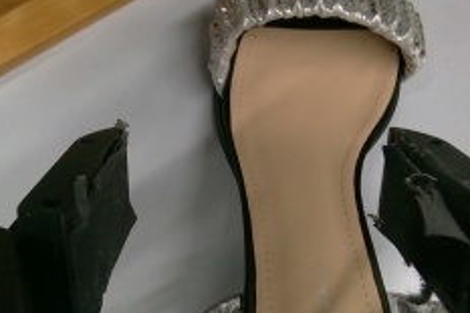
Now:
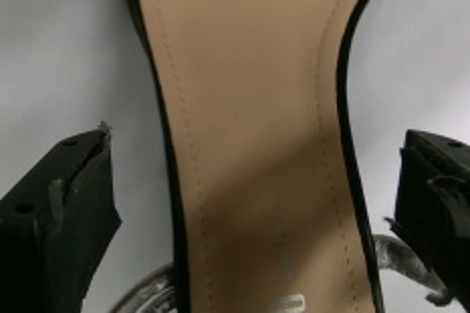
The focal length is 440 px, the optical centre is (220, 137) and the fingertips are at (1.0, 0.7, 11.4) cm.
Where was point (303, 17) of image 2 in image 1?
[334, 145]
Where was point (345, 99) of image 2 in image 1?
[365, 199]
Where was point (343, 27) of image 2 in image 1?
[358, 152]
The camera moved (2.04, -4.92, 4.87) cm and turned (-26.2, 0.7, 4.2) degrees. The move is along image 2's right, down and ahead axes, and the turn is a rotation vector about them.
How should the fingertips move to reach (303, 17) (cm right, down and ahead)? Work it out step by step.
Match in image 1: (334, 145)
Lens distortion: small
Corrected for the turn = (334, 145) rotated by (26.2, -0.7, -4.2) degrees = (333, -79)
Shift in y = -79 - 17 = -96 px
Pixels from centre = -79 - 137 = -216 px
Depth = (focal length · move down - pixels from centre · move ahead) / shift = (440 · (-4.92) - (-216) · 4.87) / (-96) = (-2164.8 - (-1051.92)) / (-96) = -1112.88 / (-96) = 11.6 cm
Right of the camera = (x - centre x) · depth / focal length = (303 - 220) · 11.6 / 440 = 2.2 cm
Down from the camera = (y - centre y) · depth / focal length = (17 - 137) · 11.6 / 440 = -3.2 cm
From the fingertips = (right, down, depth) - fingertips = (2.2, -3.2, 11.6) - (1.0, 0.7, 11.4) = (1.2, -3.9, 0.2) cm
Between the fingers? no
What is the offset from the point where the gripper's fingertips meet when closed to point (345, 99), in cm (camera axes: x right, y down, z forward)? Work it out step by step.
Match in image 1: (365, 199)
Lens distortion: small
Corrected for the turn = (365, 199) rotated by (26.2, -0.7, -4.2) degrees = (362, -19)
Shift in y = -19 - 99 = -118 px
Pixels from centre = -19 - 137 = -156 px
Depth = (focal length · move down - pixels from centre · move ahead) / shift = (440 · (-4.92) - (-156) · 4.87) / (-118) = (-2164.8 - (-759.72)) / (-118) = -1405.08 / (-118) = 11.9 cm
Right of the camera = (x - centre x) · depth / focal length = (345 - 220) · 11.9 / 440 = 3.4 cm
Down from the camera = (y - centre y) · depth / focal length = (99 - 137) · 11.9 / 440 = -1.0 cm
From the fingertips = (right, down, depth) - fingertips = (3.4, -1.0, 11.9) - (1.0, 0.7, 11.4) = (2.4, -1.7, 0.5) cm
Between the fingers? maybe
